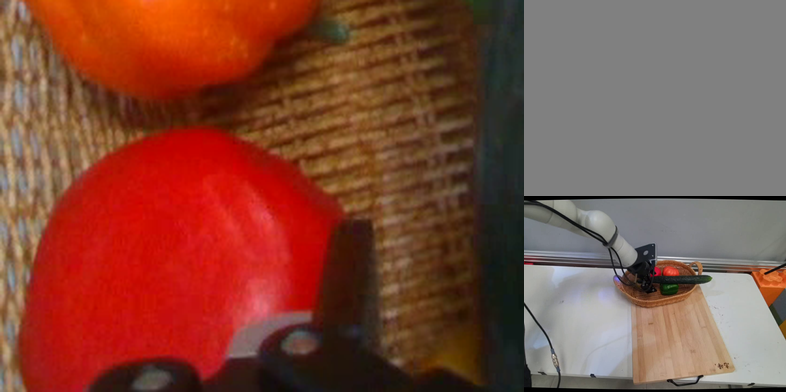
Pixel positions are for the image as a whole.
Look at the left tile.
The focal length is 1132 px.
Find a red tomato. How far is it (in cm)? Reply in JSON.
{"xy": [160, 261], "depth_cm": 21.2}
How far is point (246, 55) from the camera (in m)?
0.240
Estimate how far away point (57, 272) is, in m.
0.217
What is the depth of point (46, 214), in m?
0.262
